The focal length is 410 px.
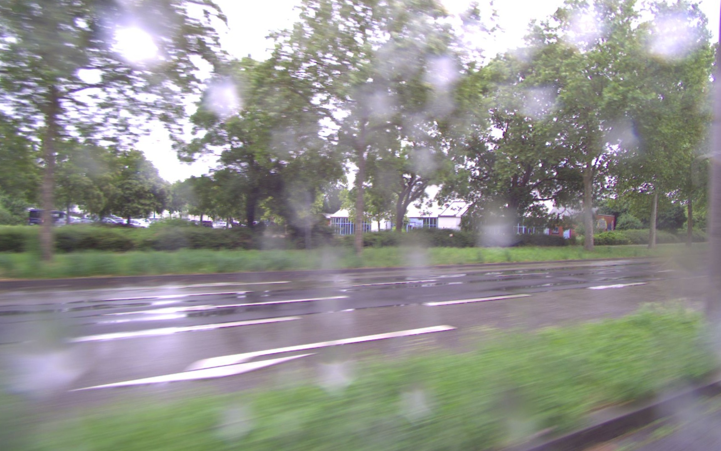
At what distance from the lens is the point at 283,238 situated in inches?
1081

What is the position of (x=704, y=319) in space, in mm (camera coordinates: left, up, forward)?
(-4329, -1136, 5086)

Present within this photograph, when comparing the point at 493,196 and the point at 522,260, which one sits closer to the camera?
the point at 522,260

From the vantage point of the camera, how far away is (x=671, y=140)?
2658 centimetres

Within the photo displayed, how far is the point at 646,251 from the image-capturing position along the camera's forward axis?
1197 inches

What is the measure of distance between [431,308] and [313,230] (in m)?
19.6

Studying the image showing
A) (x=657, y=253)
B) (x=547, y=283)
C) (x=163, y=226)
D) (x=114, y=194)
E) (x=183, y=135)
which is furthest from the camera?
(x=114, y=194)

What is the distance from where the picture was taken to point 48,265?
1238 centimetres

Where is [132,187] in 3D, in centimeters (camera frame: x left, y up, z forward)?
(2621, 423, 4736)

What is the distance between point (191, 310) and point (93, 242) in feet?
52.1

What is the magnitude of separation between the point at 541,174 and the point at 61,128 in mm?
36802

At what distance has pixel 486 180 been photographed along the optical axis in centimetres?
4540

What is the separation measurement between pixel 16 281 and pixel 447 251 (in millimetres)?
17794

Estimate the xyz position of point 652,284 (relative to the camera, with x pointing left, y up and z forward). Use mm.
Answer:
(-8582, -1661, 11914)

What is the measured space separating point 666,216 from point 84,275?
75969mm

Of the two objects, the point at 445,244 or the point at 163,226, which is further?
the point at 445,244

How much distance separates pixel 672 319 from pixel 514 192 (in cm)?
3361

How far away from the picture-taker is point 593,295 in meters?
9.77

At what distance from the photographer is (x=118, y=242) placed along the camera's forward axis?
822 inches

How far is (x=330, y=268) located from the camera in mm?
15525

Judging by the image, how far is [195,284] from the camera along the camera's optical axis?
37.0ft

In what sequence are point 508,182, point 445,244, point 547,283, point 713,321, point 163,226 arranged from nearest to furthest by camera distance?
point 713,321, point 547,283, point 163,226, point 445,244, point 508,182

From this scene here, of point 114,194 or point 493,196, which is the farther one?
point 114,194
